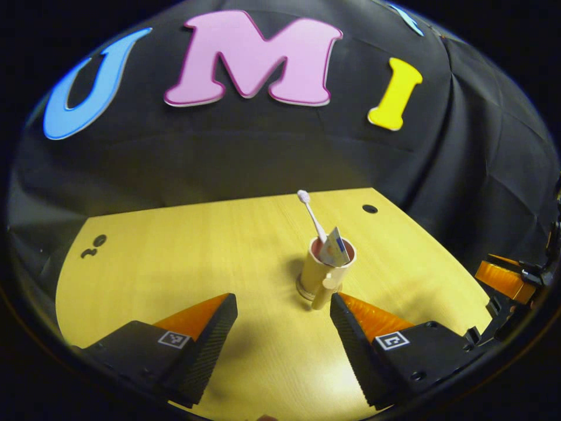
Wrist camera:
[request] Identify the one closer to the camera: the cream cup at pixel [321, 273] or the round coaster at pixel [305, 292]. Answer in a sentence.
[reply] The closer one is the cream cup.
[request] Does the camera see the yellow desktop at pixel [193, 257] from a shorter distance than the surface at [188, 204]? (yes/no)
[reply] yes
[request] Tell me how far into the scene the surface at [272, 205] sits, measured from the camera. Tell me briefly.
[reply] Somewhere near 56.7 cm.
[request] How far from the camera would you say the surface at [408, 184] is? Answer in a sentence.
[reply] It's about 68.9 cm away.
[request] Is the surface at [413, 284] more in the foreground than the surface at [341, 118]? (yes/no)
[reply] yes
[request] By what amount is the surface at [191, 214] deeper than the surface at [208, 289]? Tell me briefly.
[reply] Roughly 19.0 cm.
